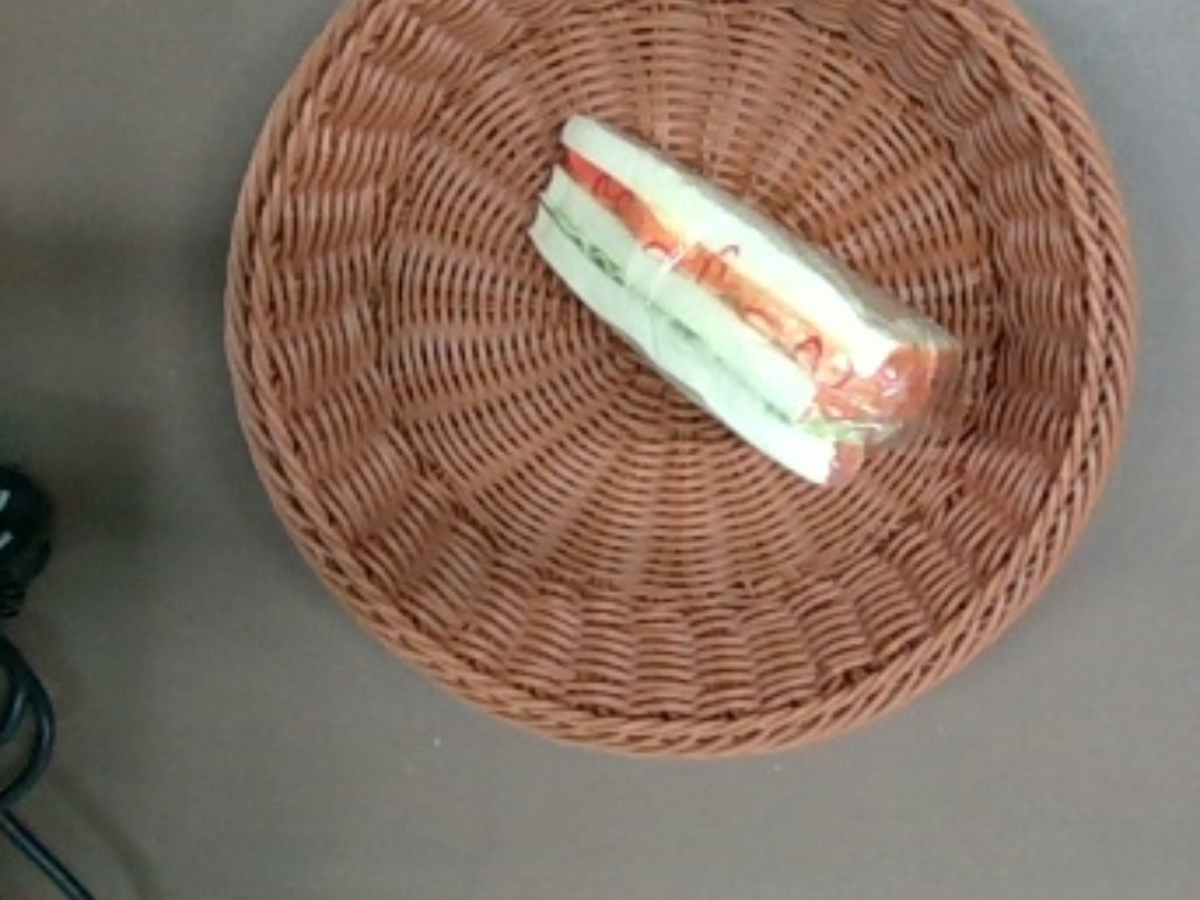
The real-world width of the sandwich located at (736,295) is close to 0.054 metres.
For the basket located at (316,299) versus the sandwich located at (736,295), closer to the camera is the sandwich.
